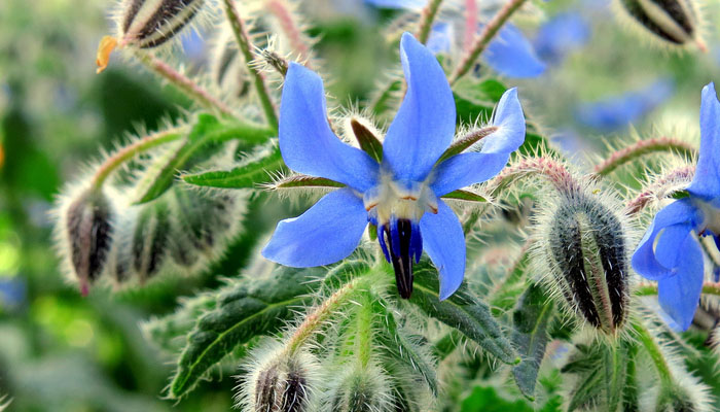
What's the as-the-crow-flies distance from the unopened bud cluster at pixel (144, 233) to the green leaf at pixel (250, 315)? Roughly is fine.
3 centimetres
